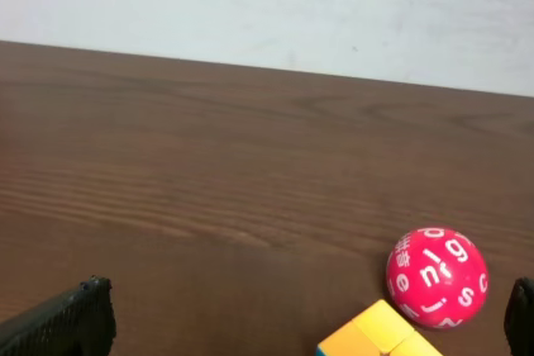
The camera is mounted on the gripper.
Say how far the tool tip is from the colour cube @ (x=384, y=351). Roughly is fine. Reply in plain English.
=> About 5 inches straight-line.
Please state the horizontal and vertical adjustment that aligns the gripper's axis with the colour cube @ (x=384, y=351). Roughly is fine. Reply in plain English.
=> In gripper coordinates, pointing the fingers straight at the colour cube @ (x=384, y=351) calls for a shift of 2 inches right and 4 inches down.
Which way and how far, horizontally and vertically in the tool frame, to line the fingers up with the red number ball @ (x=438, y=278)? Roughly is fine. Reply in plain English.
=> It's 3 inches right and 4 inches down in the gripper's frame.
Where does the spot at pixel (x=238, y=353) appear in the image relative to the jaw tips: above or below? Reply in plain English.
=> In the image, the spot at pixel (x=238, y=353) is below the jaw tips.
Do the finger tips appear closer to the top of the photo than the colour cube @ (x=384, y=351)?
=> Yes.
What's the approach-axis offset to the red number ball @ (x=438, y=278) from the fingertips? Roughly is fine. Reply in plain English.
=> The red number ball @ (x=438, y=278): 5 inches.
